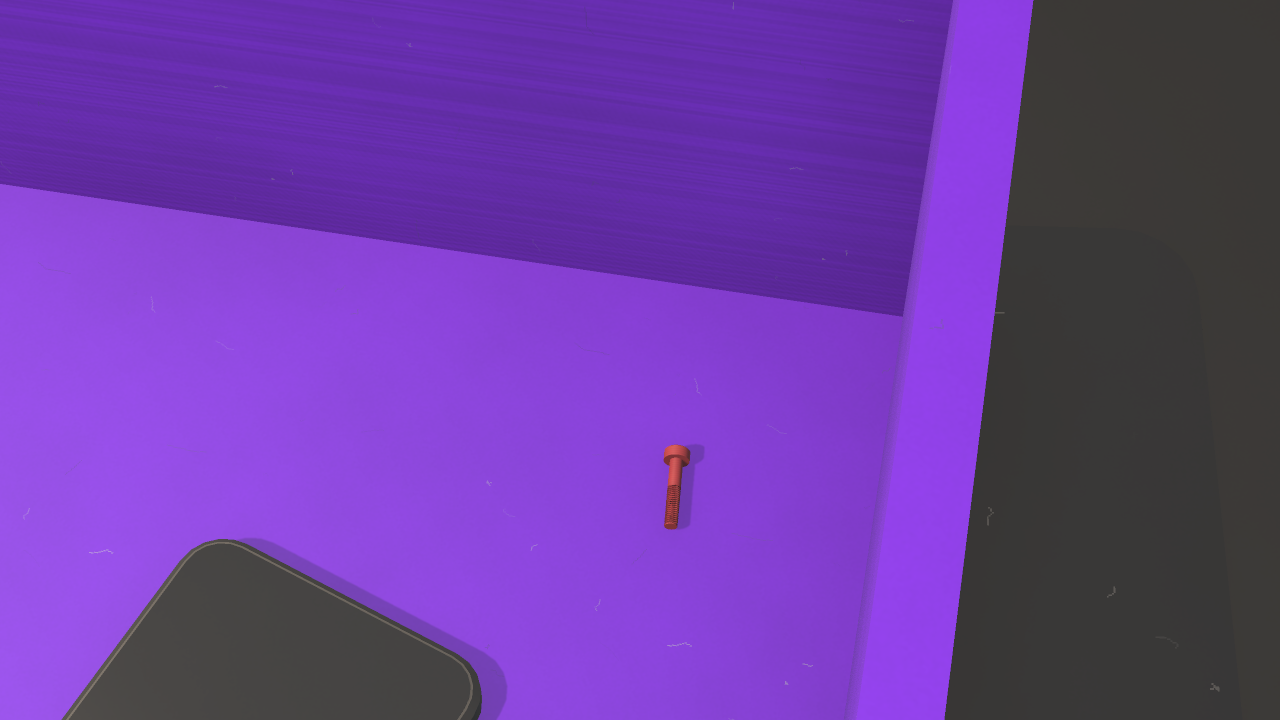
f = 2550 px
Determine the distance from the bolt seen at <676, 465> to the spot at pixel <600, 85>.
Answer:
85 millimeters.
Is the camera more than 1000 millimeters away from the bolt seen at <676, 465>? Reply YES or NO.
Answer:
NO.
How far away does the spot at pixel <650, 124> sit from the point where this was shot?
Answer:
534 millimeters.
